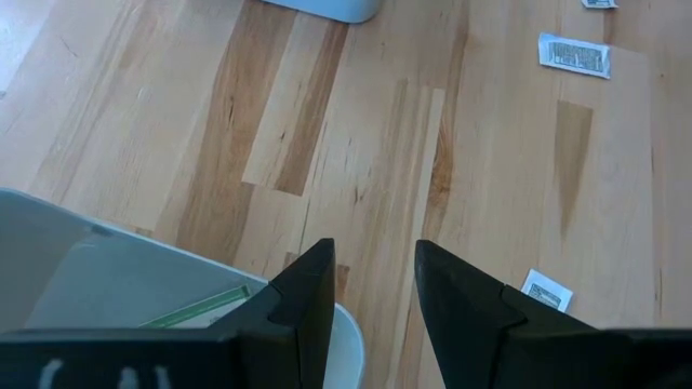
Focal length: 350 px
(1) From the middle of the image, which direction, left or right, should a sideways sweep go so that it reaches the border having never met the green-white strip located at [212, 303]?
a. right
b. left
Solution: a
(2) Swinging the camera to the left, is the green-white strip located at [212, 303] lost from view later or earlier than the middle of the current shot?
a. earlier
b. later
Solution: b
